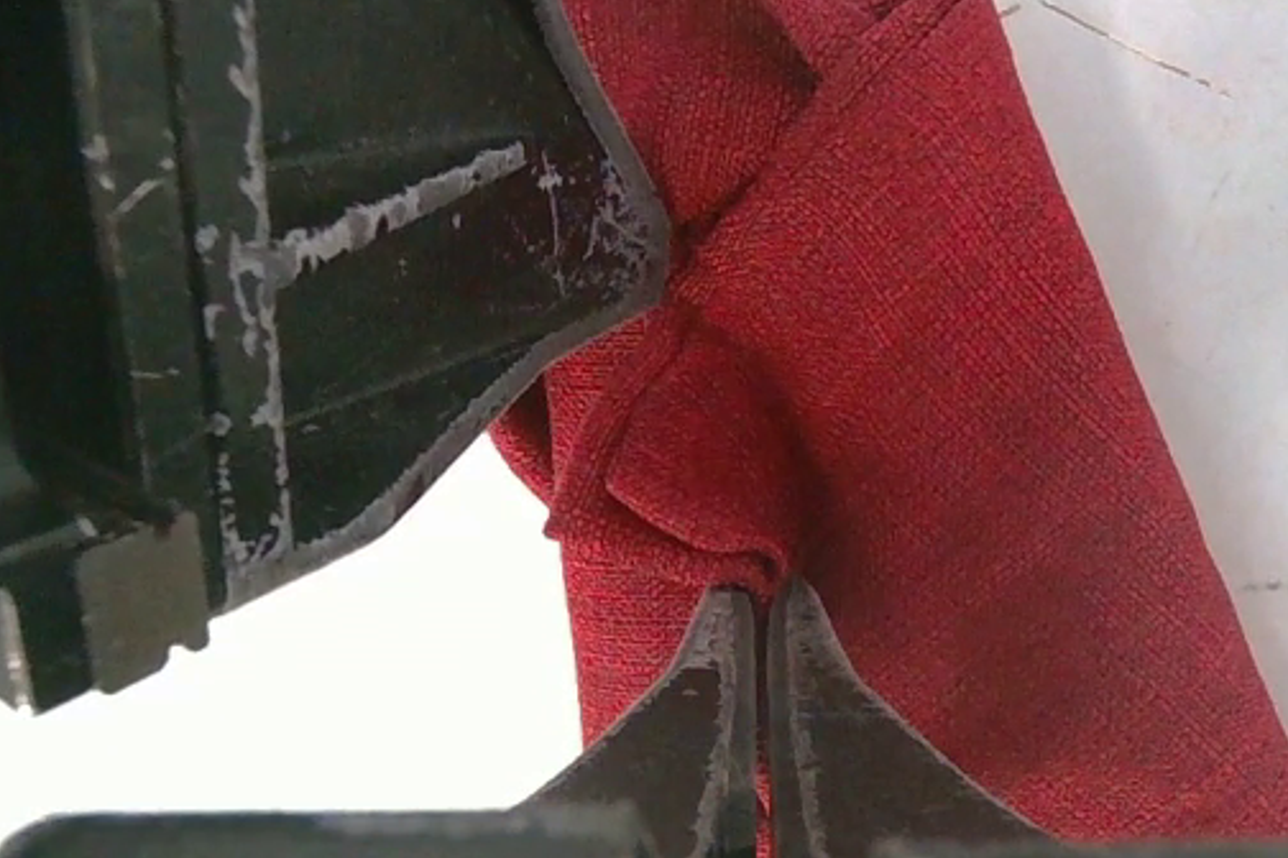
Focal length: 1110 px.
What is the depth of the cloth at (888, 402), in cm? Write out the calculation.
True size ~ 7.5 cm
Edges: (556, 535), (1111, 313)
Size in pixels = sqrt((1111 - 556)**2 + (535 - 313)**2) = 598 px
Distance = focal length * true size / size in pixels = 1110 * 7.5 / 598 = 13.9 cm
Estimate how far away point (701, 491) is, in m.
0.14
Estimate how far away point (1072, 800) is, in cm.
13.7
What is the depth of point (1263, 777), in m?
0.14
